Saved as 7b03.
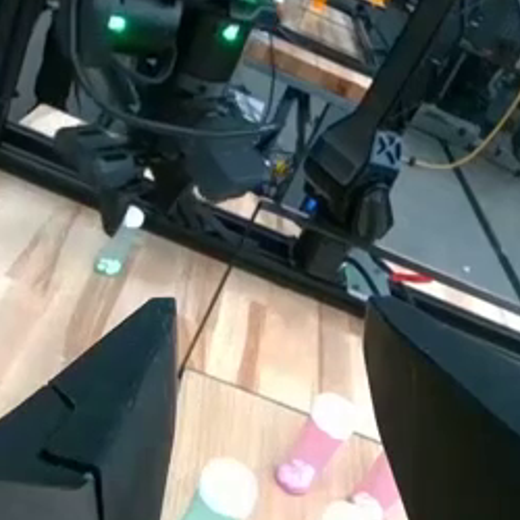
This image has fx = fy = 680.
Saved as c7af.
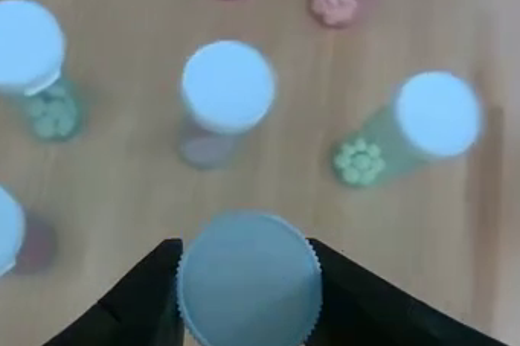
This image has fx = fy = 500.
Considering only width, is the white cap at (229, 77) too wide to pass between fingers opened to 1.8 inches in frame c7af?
No.
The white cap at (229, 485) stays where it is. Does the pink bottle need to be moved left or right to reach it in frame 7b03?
Left.
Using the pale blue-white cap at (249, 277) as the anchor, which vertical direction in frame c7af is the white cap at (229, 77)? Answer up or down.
Up.
